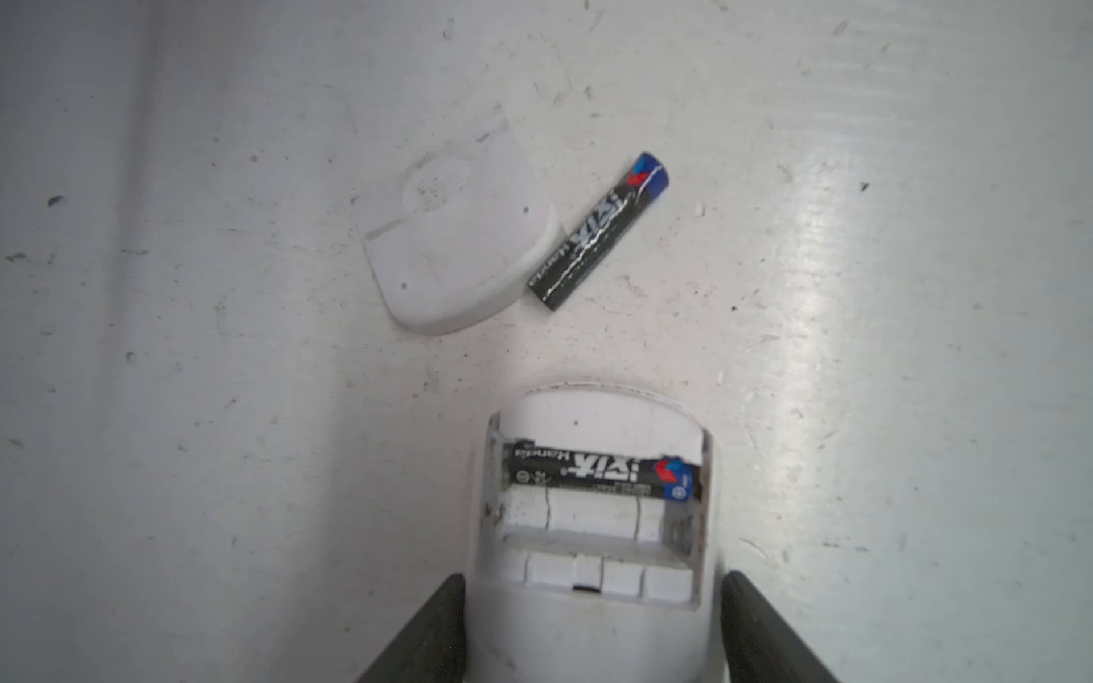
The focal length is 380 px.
So how far away from us is the slot battery at x=604, y=472 in this picture?
[1] 8.0 centimetres [2] 12.1 centimetres
1
So how far away from us is the loose battery at x=597, y=234 in this picture?
[1] 13.3 centimetres [2] 9.5 centimetres
2
So how far away from us is the white cover in this picture?
[1] 26.0 centimetres [2] 41.4 centimetres [3] 10.3 centimetres [4] 16.3 centimetres
3
Determine the physical width of the white cover.
[1] 12.2 centimetres [2] 8.0 centimetres [3] 5.2 centimetres
3
